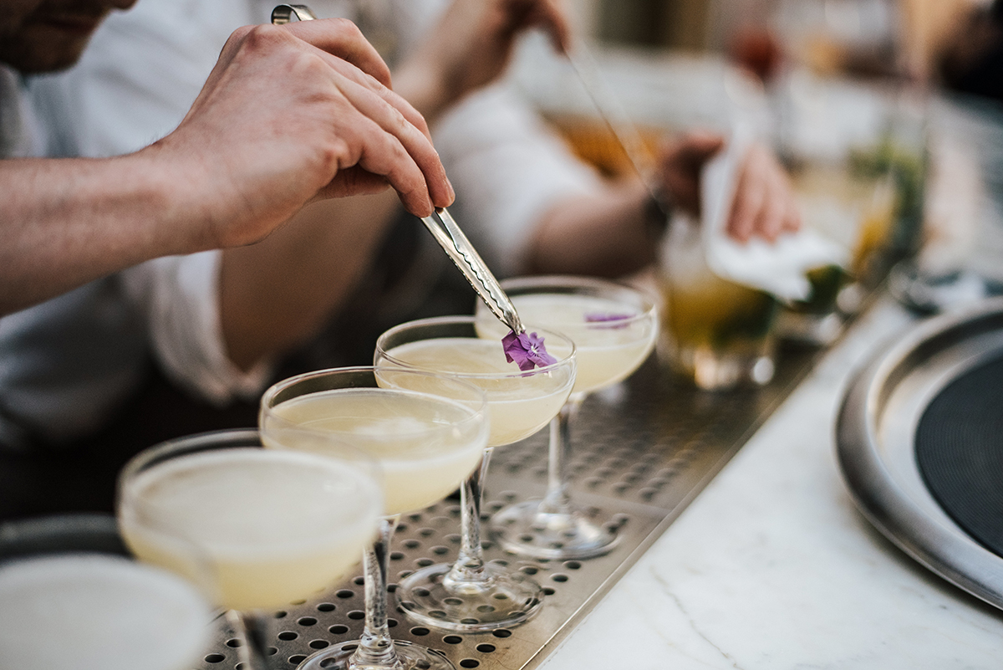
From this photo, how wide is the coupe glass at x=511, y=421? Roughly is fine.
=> Maybe 9 cm.
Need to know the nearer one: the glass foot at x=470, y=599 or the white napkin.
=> I'd say the glass foot.
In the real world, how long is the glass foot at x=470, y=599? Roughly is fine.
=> About 7 cm, I think.
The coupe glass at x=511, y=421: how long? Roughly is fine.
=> About 15 cm.
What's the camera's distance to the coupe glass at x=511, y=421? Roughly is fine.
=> About 63 cm from the camera.
